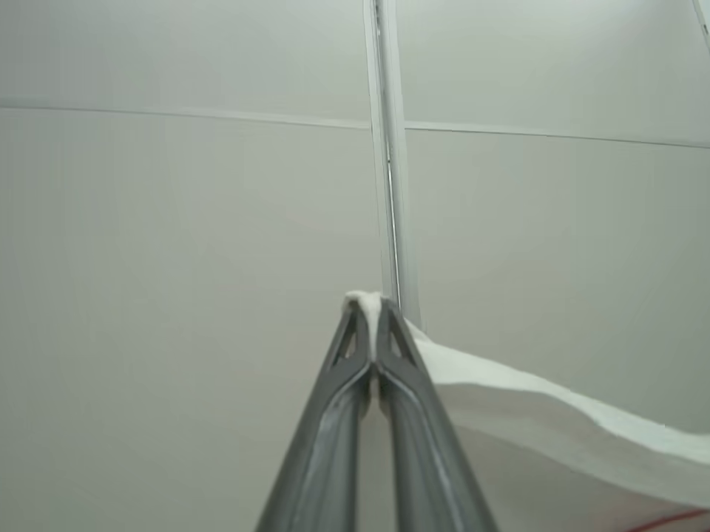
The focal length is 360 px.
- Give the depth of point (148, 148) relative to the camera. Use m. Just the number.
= 0.525
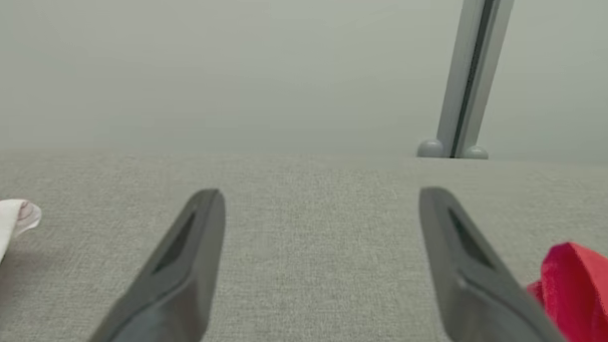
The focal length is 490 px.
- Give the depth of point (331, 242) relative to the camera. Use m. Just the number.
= 0.315
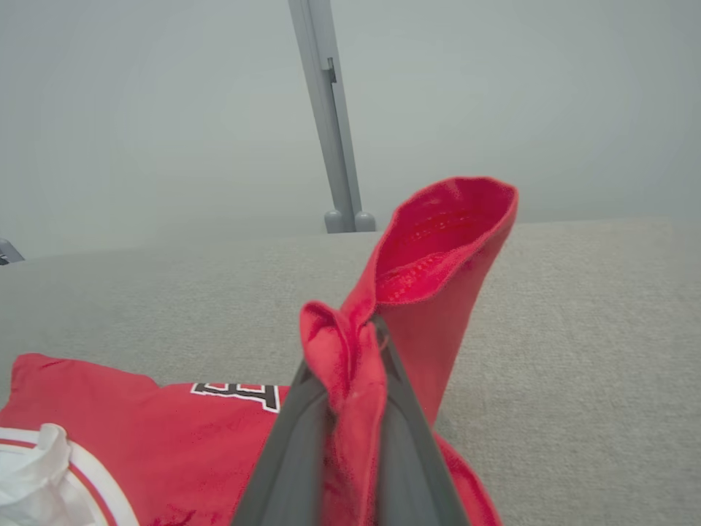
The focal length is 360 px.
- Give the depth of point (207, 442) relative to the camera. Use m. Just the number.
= 0.206
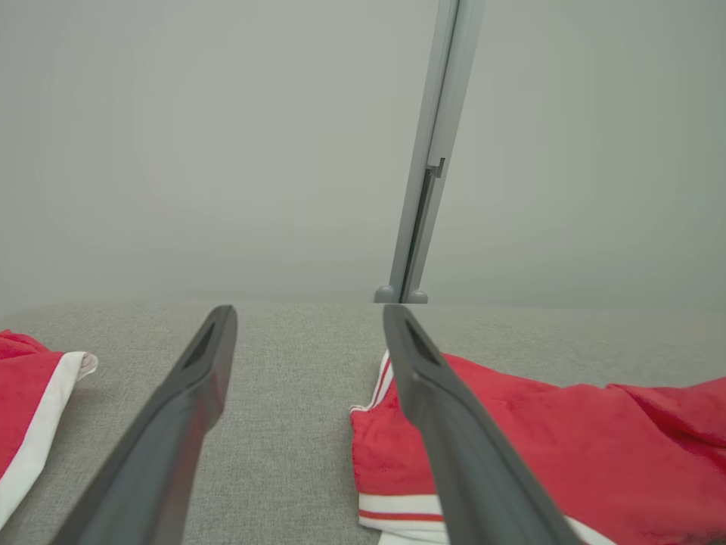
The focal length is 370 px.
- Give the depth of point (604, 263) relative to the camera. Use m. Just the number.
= 0.834
